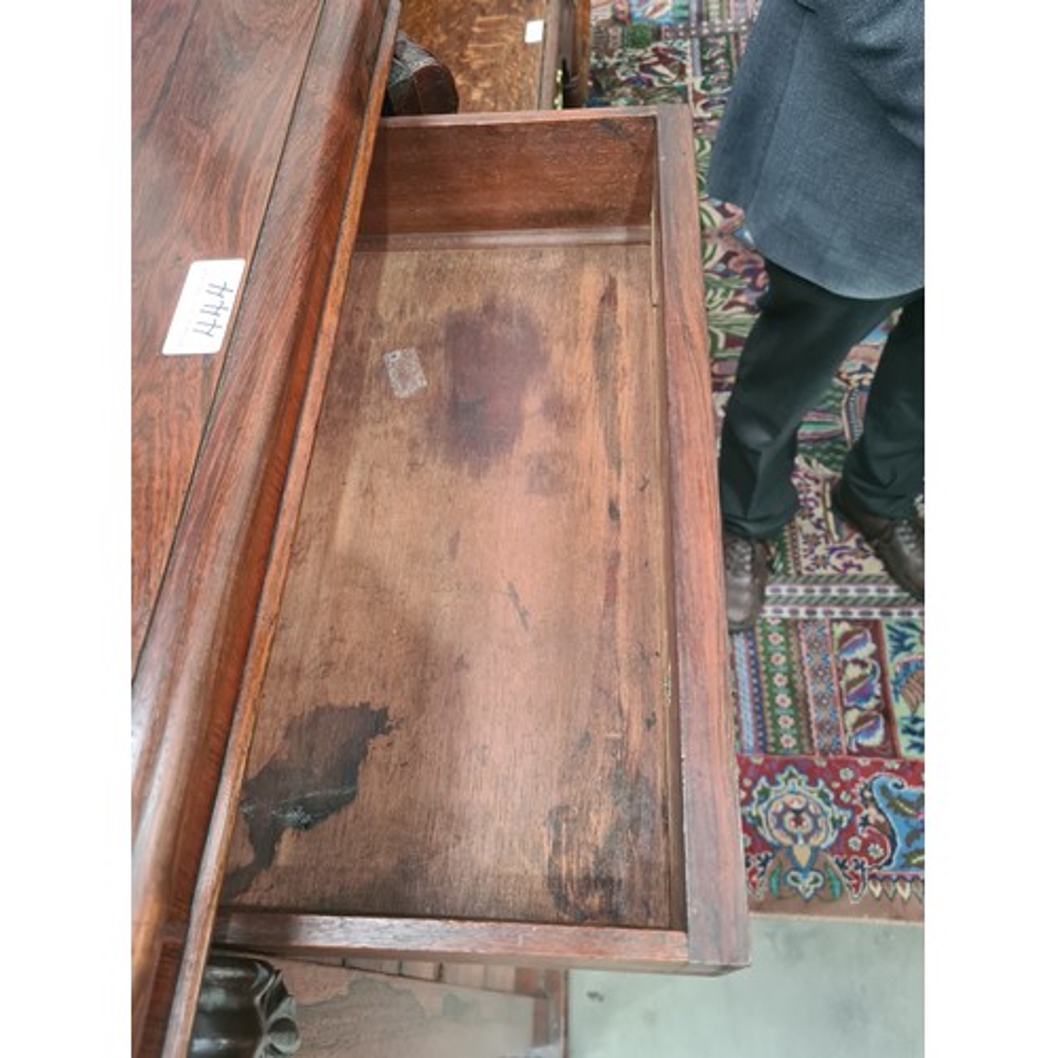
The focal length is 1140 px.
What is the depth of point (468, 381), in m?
1.485
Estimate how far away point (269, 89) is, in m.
1.163
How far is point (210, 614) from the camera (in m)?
0.914
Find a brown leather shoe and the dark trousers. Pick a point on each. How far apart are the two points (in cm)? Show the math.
Brown leather shoe: at (889, 540), depth ≈ 198.9 cm
Dark trousers: at (800, 384), depth ≈ 154.8 cm
Gap across the image ≈ 33.8 cm
Depth gap = 198.9 - 154.8 = 44.1 cm
Distance = sqrt(gap across the image^2 + depth gap^2) = sqrt(33.8^2 + 44.1^2) = 55.6 cm
